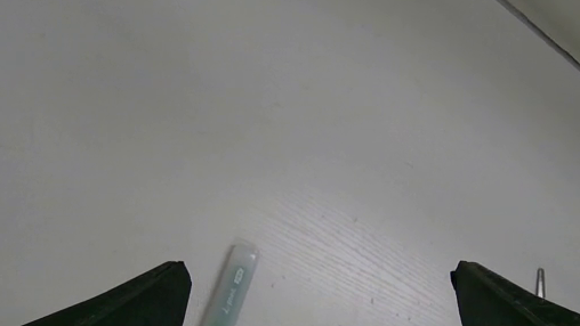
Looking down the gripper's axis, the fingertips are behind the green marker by 0.087 m.
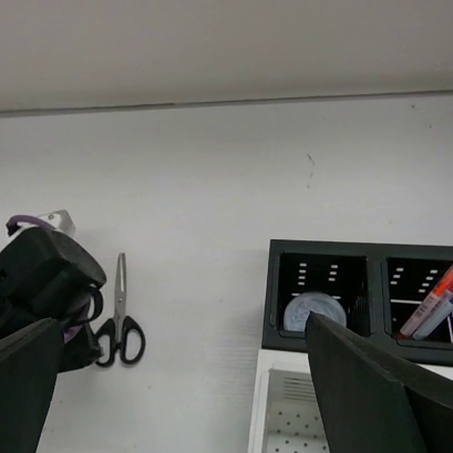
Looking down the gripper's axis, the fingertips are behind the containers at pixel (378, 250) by 0.178 m.
